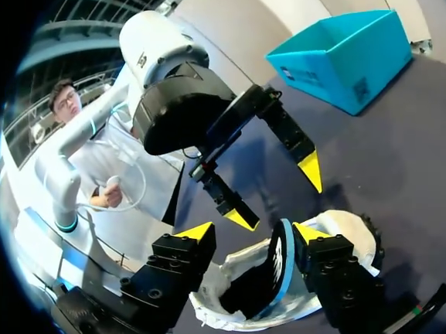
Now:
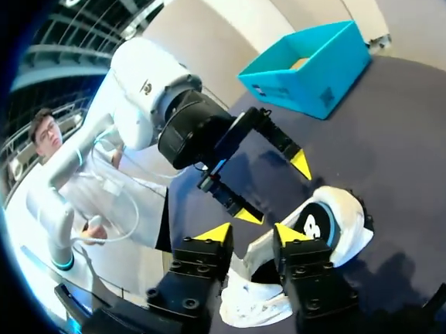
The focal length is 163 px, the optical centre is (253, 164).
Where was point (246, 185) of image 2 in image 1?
[257, 176]
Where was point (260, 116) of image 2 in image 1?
[264, 98]
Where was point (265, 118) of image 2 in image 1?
[271, 102]
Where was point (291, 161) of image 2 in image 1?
[299, 164]
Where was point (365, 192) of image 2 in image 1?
[385, 220]
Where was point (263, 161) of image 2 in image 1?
[280, 153]
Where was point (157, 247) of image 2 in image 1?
[163, 220]
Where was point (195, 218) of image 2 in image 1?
[201, 200]
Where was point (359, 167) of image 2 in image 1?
[386, 183]
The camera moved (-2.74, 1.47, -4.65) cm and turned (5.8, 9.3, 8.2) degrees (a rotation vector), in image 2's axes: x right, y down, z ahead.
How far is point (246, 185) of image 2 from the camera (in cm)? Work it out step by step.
Match in image 1: (257, 176)
Lens distortion: small
Without the rotation = (257, 176) rotated by (-5.8, -9.3, -8.2) degrees = (233, 194)
Shift in x = 233 - 246 = -13 px
Pixels from centre = 233 - 253 = -20 px
Depth = (focal length * move right - pixels from centre * move ahead) / shift = (163 * (-2.74) - (-20) * (-4.65)) / (-13) = (-446.62 - 93) / (-13) = -539.62 / (-13) = 41.5 cm
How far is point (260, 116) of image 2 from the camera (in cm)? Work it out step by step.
Match in image 1: (264, 98)
Lens distortion: small
Without the rotation = (264, 98) rotated by (-5.8, -9.3, -8.2) degrees = (229, 117)
Shift in x = 229 - 260 = -31 px
Pixels from centre = 229 - 253 = -24 px
Depth = (focal length * move right - pixels from centre * move ahead) / shift = (163 * (-2.74) - (-24) * (-4.65)) / (-31) = (-446.62 - 111.6) / (-31) = -558.22 / (-31) = 18.0 cm
